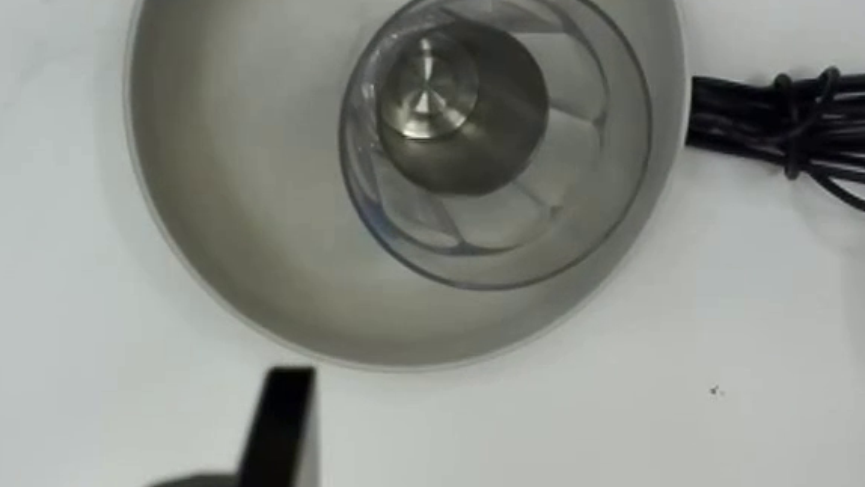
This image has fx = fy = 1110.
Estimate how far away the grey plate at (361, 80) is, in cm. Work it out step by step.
Actual span ~ 22.1 cm
Endpoints: (127, 80), (687, 80)
Apparent span = 687 - 127 = 560 px
Distance from the camera = focal length * actual span / apparent span = 1110 * 22.1 / 560 = 43.8 cm
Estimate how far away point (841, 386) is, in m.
0.549
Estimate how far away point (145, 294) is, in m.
0.485
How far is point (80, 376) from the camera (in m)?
0.492
